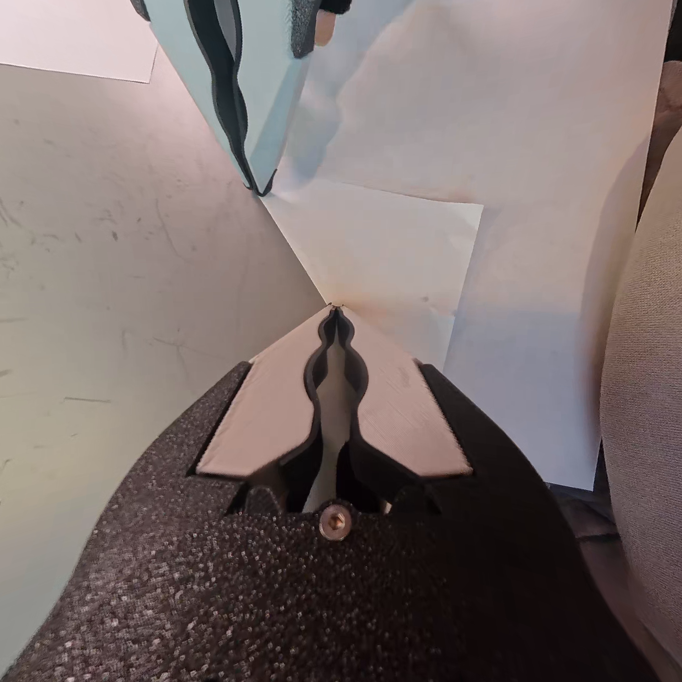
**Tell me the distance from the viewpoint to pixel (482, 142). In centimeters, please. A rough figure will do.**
16 centimeters

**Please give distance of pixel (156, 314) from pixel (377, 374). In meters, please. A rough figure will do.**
0.14 meters

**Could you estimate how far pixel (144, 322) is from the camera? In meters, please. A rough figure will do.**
0.16 meters

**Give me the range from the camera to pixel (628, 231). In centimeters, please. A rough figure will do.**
15 centimeters

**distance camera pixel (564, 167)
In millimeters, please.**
152 millimeters

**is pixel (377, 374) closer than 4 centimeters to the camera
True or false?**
False

